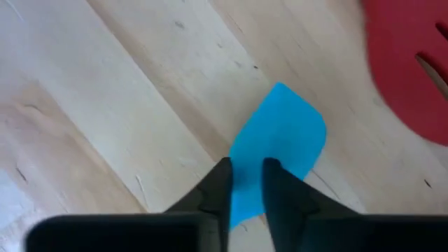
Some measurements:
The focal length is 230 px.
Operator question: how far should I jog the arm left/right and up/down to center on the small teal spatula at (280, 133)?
Move 1.5cm right and 1.8cm up to align with the small teal spatula at (280, 133).

